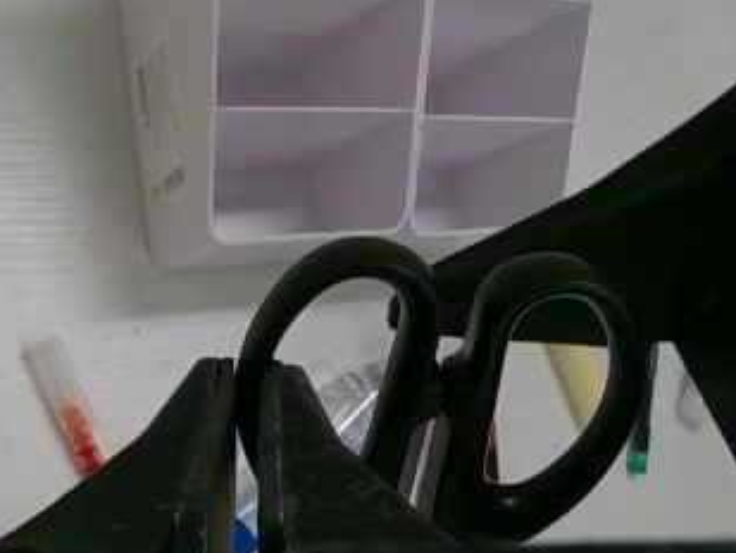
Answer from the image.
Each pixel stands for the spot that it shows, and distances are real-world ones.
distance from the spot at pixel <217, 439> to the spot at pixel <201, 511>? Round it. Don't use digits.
two centimetres
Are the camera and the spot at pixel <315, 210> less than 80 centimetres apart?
yep
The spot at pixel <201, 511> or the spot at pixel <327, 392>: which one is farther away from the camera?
the spot at pixel <327, 392>
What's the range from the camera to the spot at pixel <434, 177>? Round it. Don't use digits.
fifty centimetres
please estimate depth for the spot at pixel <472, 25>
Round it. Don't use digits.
forty-four centimetres
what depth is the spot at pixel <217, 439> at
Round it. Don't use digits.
eleven centimetres
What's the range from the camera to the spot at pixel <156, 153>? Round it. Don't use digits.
forty centimetres
